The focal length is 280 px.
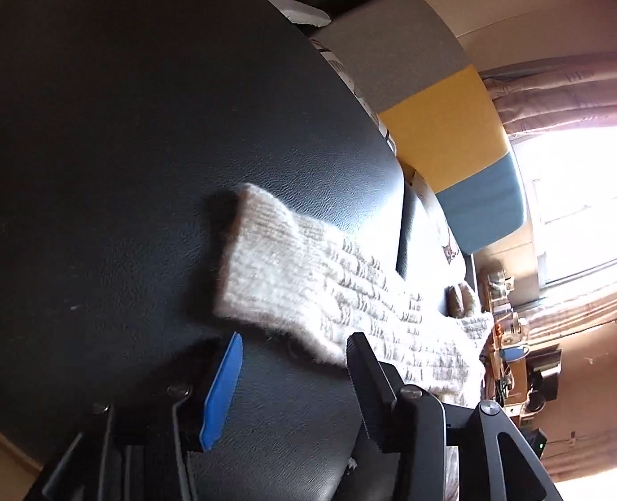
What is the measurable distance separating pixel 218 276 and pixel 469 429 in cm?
13.4

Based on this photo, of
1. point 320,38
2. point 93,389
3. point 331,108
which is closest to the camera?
point 93,389

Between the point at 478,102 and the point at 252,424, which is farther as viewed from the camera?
the point at 478,102

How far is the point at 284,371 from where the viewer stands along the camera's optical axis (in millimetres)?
156

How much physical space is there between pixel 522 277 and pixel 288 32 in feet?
6.153

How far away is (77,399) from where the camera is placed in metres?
0.069

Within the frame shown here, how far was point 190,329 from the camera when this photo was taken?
0.399ft

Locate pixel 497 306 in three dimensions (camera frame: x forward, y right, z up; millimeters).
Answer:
(1325, 1117, -309)

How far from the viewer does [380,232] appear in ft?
1.026

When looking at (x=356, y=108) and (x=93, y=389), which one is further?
(x=356, y=108)

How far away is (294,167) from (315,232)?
0.070 meters

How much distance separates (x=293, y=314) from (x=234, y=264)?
0.143 ft

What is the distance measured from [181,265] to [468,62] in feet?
3.492

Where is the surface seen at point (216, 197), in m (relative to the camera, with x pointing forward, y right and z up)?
(0.158, -0.055, 0.033)

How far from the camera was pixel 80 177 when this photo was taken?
9.6cm

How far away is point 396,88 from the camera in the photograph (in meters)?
0.784

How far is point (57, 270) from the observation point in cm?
8.0

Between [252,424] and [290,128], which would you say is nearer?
[252,424]

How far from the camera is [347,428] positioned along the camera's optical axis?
18.1 cm

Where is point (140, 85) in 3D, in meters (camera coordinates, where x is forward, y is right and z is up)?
(0.131, -0.107, 0.110)

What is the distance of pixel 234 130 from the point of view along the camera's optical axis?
0.611 feet

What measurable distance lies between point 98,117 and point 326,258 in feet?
0.561

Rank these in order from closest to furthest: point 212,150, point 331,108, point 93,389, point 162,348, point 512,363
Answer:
point 93,389 → point 162,348 → point 212,150 → point 331,108 → point 512,363
